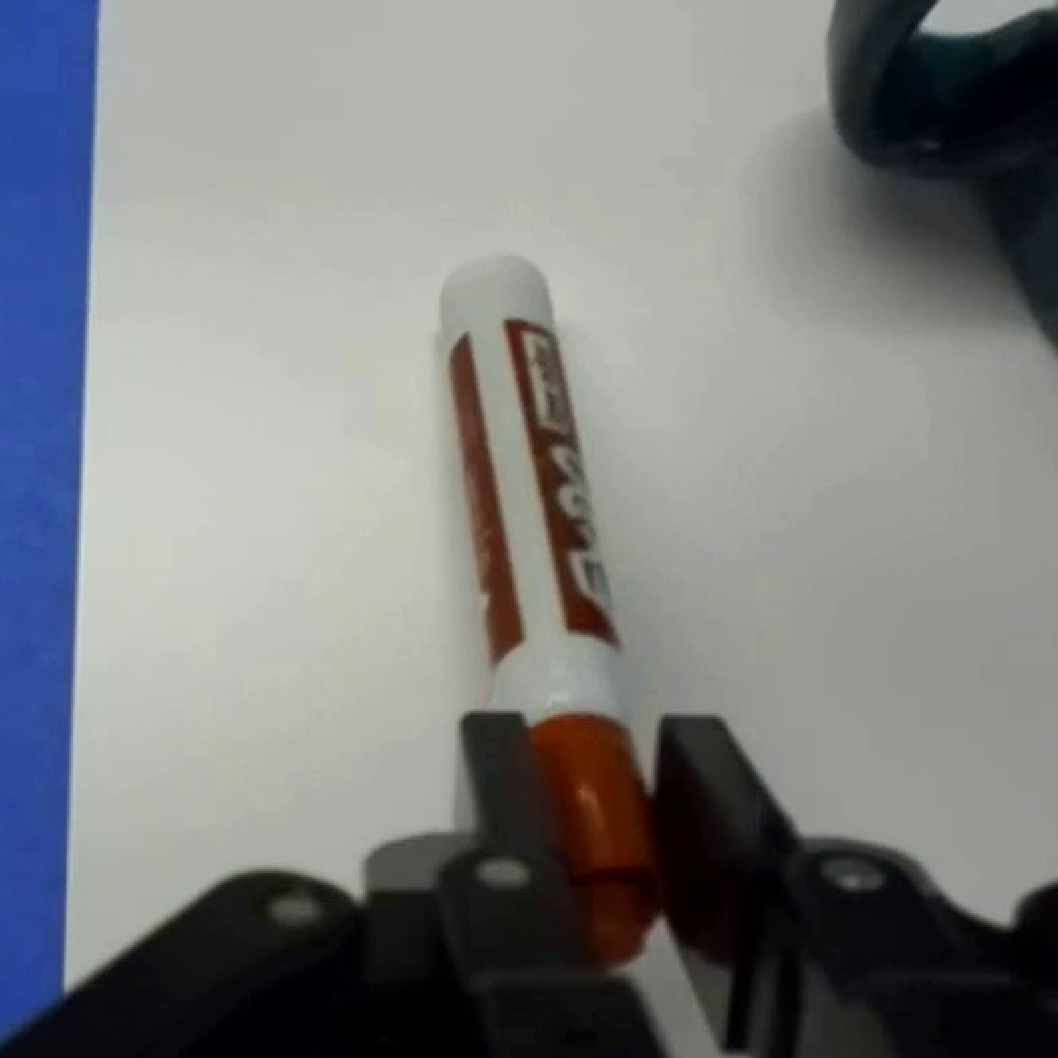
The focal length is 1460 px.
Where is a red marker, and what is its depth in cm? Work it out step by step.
Position in the image: (536, 499)
Edges: (483, 624), (608, 601)
Apparent size = sqrt((608 - 483)^2 + (624 - 601)^2) = 127 px
True size ≈ 1.6 cm
Distance = focal length * true size / apparent size = 1460 * 1.6 / 127 = 18.4 cm
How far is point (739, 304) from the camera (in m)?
0.248
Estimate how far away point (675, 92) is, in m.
0.256
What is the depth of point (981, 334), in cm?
24.5
